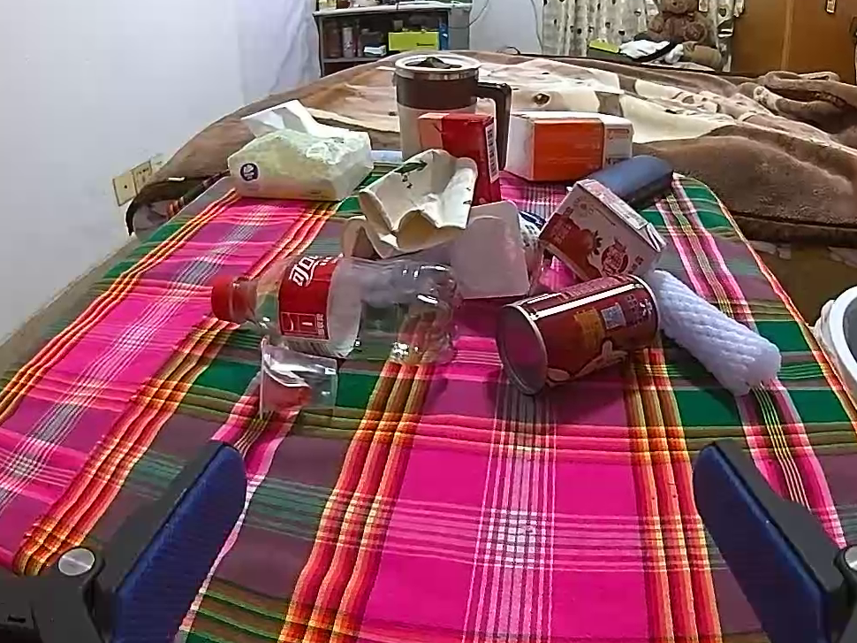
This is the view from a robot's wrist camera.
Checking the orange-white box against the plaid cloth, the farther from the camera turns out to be the orange-white box.
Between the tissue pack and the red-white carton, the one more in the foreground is the red-white carton.
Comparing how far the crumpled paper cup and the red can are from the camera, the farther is the crumpled paper cup.
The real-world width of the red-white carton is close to 7 cm.
